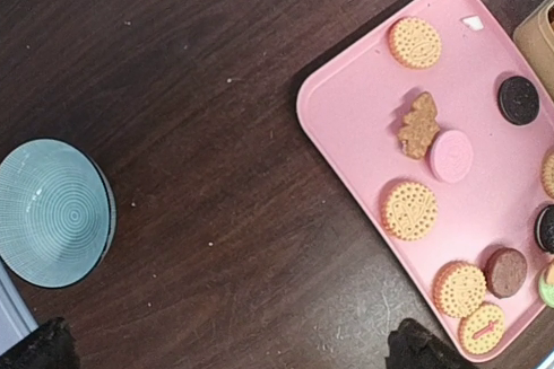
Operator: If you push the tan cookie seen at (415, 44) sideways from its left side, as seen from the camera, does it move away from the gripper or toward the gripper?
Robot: away from the gripper
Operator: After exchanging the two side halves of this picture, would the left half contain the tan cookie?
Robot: yes
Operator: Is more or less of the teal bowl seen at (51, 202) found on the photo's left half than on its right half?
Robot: more
